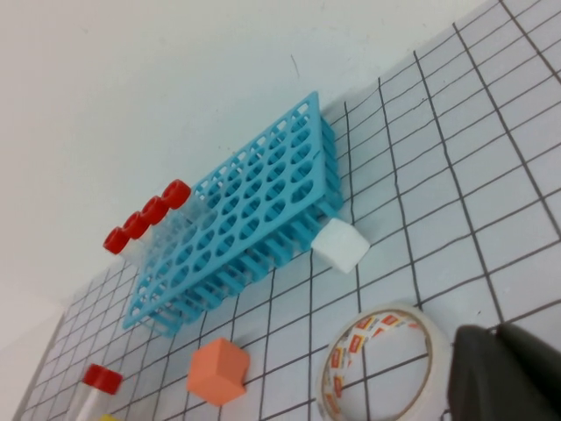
Q: Determine whether pixel [285, 91] is positioned farther from the camera than pixel [312, 117]. True or false?
A: true
Q: Which is nearest the camera out of pixel [186, 288] and pixel [81, 297]?
A: pixel [186, 288]
Q: How far does the camera sit from the tape roll near [335, 368]? (Use NOT_FOUND if it's out of view.)
A: 34.4 cm
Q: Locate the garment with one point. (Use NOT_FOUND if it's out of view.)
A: NOT_FOUND
